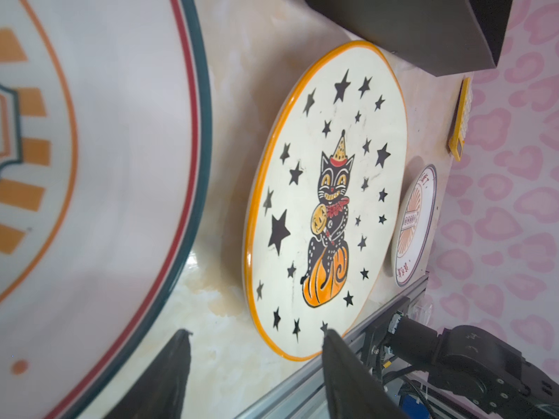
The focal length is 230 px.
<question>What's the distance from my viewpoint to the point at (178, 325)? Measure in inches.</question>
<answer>4.7 inches.</answer>
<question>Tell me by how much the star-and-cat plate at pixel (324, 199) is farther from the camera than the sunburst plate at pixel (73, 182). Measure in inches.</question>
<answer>4.6 inches.</answer>
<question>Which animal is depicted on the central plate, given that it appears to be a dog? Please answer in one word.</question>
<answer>Cat</answer>
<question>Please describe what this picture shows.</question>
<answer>The picture shows several decorated plates on a pale surface, including one with a black cat in a party hat surrounded by stars, with dark gripper fingers in the foreground and a pink heart-patterned surface on the right.</answer>
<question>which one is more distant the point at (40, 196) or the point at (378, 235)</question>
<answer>The point at (378, 235).</answer>
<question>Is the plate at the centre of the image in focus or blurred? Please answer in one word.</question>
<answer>Focused</answer>
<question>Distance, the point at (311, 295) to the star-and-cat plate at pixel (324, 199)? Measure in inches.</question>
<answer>2.9 inches.</answer>
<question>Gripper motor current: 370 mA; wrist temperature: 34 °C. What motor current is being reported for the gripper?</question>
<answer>The reported gripper motor current is 370 mA.</answer>
